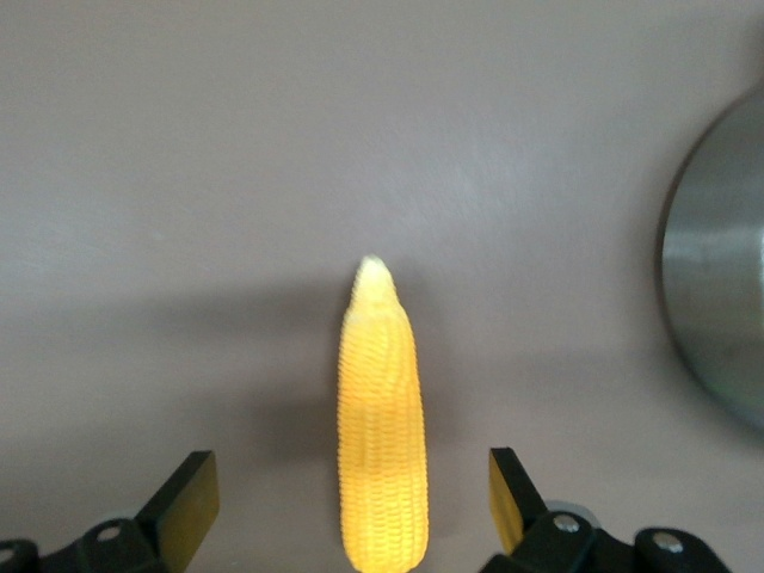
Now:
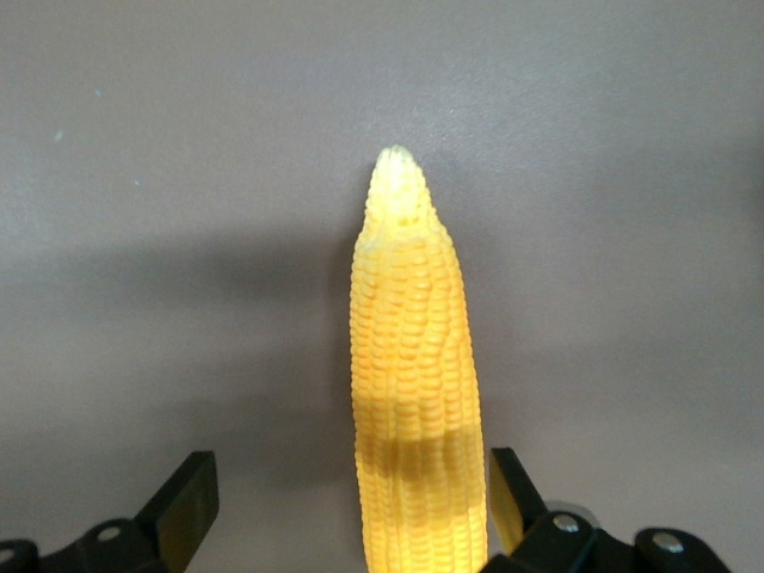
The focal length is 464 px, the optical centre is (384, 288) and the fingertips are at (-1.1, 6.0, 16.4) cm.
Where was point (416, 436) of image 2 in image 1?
[378, 445]
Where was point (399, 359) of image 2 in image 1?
[369, 392]
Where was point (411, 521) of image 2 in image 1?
[373, 502]
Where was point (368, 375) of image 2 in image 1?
[349, 402]
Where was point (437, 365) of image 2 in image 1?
[393, 397]
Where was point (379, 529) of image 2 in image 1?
[351, 510]
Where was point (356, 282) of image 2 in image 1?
[343, 341]
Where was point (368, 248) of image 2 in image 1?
[352, 319]
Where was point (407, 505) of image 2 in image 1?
[371, 492]
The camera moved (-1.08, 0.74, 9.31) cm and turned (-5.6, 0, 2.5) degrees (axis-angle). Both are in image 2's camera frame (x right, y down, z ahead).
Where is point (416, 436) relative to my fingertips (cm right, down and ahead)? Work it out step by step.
Same point in image 1: (378, 445)
Lens distortion: small
Corrected for the turn = (378, 445) rotated by (5.6, 0, -2.5) degrees = (384, 396)
Parallax in y = 396 - 436 = -40 px
Pixels from centre = 396 - 288 = 108 px
Depth = (focal length * move down - pixels from centre * move ahead) / parallax = (464 * 0.74 - 108 * 9.31) / (-40) = (343.36 - 1005.48) / (-40) = -662.12 / (-40) = 16.6 cm
Right of the camera = (x - centre x) * depth / focal length = (416 - 384) * 16.6 / 464 = 1.1 cm
Down from the camera = (y - centre y) * depth / focal length = (436 - 288) * 16.6 / 464 = 5.3 cm
From the fingertips = (right, down, depth) - fingertips = (1.1, 5.3, 16.6) - (-1.1, 6.0, 16.4) = (2.2, -0.7, 0.2) cm
Between the fingers? maybe
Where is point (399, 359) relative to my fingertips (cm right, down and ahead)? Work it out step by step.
Same point in image 1: (369, 392)
Lens distortion: small
Corrected for the turn = (369, 392) rotated by (5.6, 0, -2.5) degrees = (373, 346)
Parallax in x = 373 - 399 = -26 px
Pixels from centre = 373 - 384 = -11 px
Depth = (focal length * move right - pixels from centre * move ahead) / parallax = (464 * (-1.08) - (-11) * 9.31) / (-26) = (-501.12 - (-102.41)) / (-26) = -398.71 / (-26) = 15.3 cm
Right of the camera = (x - centre x) * depth / focal length = (399 - 384) * 15.3 / 464 = 0.5 cm
Down from the camera = (y - centre y) * depth / focal length = (359 - 288) * 15.3 / 464 = 2.3 cm
From the fingertips = (right, down, depth) - fingertips = (0.5, 2.3, 15.3) - (-1.1, 6.0, 16.4) = (1.6, -3.7, -1.1) cm
Between the fingers? no
